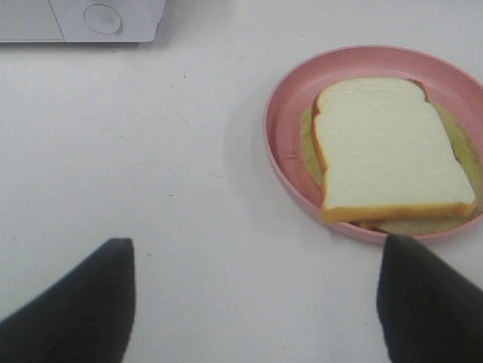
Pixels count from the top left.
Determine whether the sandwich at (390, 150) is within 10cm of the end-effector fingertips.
no

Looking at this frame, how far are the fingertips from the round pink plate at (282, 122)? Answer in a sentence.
That's about 33.5cm.

